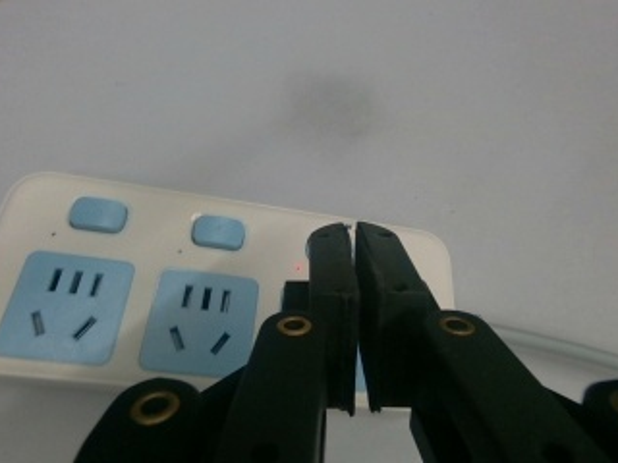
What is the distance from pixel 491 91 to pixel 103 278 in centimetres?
24.7

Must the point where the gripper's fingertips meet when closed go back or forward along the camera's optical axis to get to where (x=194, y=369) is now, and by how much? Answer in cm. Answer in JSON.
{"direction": "forward", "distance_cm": 1.9}

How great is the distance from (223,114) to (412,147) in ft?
0.340

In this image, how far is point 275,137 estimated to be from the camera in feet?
0.711

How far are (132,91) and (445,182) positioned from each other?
17.0cm

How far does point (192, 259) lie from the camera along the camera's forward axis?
0.487 feet

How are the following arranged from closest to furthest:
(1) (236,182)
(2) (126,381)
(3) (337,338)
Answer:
(3) (337,338) < (2) (126,381) < (1) (236,182)

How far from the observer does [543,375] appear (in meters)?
0.187

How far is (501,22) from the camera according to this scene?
0.301 meters

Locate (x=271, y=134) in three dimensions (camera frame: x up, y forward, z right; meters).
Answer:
(0.050, 0.217, -0.020)

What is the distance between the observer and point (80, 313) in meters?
0.133

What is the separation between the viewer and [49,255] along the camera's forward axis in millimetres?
139

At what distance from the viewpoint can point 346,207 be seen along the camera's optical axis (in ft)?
0.679

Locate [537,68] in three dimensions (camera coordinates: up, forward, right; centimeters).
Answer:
(11.2, 28.6, 15.7)

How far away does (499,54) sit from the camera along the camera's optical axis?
0.284 meters

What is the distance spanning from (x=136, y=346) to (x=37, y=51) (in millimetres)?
173

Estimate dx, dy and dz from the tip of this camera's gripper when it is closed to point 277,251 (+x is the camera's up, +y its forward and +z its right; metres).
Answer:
(0.000, 0.043, -0.022)

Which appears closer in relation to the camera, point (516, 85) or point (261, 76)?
point (261, 76)

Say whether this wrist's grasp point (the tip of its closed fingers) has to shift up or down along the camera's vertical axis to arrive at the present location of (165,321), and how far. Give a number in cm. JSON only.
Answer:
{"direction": "down", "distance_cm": 2.2}

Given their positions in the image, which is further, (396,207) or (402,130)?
(402,130)

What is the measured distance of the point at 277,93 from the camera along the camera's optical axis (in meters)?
0.230

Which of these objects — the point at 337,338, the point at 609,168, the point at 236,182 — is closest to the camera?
the point at 337,338

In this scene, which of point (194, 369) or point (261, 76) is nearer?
point (194, 369)

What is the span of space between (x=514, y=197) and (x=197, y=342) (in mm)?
185

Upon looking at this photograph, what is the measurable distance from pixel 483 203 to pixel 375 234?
15.0cm

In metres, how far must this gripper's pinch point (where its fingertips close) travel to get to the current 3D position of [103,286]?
0.082

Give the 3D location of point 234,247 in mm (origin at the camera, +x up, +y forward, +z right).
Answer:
(-6, 152, -27)
